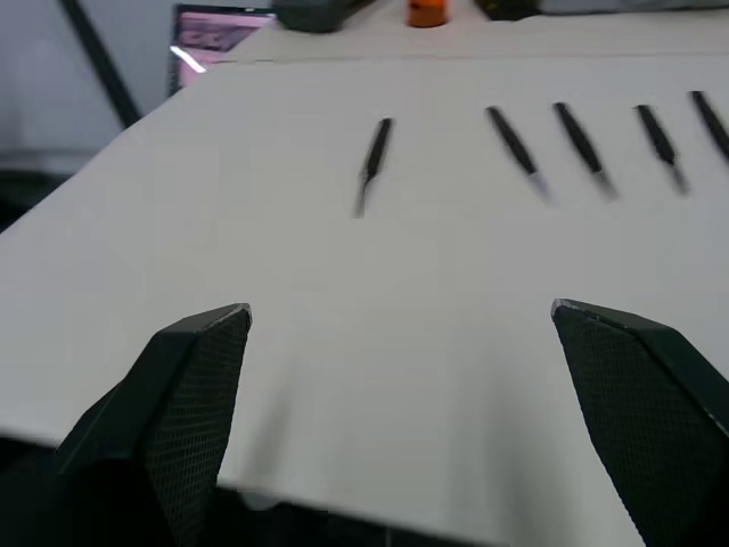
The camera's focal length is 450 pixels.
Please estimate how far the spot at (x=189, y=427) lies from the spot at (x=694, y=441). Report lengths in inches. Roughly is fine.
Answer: around 3 in
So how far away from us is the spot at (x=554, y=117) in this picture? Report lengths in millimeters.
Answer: around 304 mm
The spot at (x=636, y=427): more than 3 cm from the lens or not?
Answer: yes
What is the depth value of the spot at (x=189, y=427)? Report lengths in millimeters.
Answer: around 68 mm
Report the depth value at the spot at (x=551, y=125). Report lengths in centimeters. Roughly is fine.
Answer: around 30 cm
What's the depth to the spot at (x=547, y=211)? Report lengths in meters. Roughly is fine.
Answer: around 0.24 m
